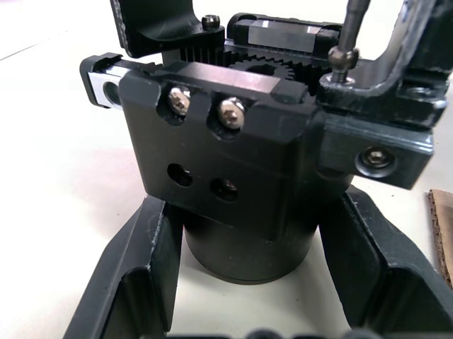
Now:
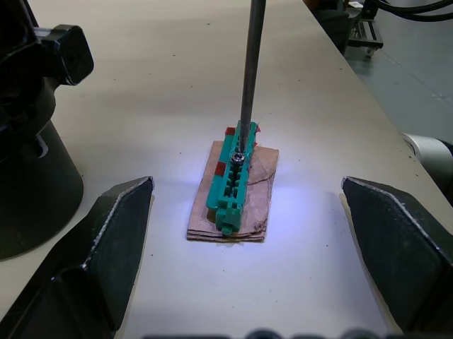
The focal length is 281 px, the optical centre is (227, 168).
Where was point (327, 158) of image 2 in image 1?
out of view
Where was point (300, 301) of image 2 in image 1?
out of view
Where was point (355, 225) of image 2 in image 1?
on the gripper
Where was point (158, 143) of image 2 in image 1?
hidden
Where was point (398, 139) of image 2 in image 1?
out of view
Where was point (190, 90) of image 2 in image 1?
hidden
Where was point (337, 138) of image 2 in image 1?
out of view
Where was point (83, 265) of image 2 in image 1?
on the gripper
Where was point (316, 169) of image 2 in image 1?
out of view
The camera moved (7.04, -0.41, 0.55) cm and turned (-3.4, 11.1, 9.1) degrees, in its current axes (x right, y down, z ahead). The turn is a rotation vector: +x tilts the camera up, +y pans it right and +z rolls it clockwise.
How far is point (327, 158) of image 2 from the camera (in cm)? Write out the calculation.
In image 1: out of view, so can't triangulate
Depth by eye ≈ 11.9 cm
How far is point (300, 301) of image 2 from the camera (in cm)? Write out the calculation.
In image 1: out of view, so can't triangulate
Depth by eye ≈ 8.0 cm
